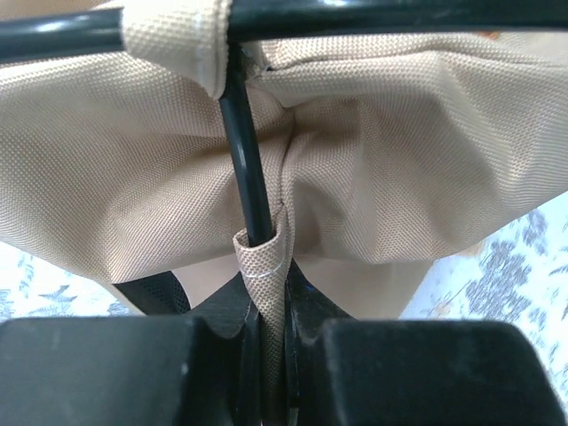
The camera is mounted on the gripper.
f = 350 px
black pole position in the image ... column 246, row 152
